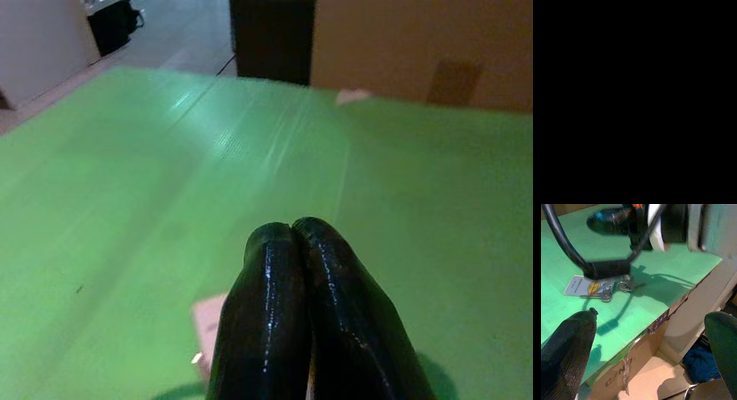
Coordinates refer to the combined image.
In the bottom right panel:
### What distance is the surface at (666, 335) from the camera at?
841 millimeters

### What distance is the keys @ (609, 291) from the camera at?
303 millimeters

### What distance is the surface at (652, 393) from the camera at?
767 millimeters

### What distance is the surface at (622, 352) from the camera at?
245 millimeters

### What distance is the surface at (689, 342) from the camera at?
779 millimeters

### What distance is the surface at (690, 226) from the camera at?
156 millimeters

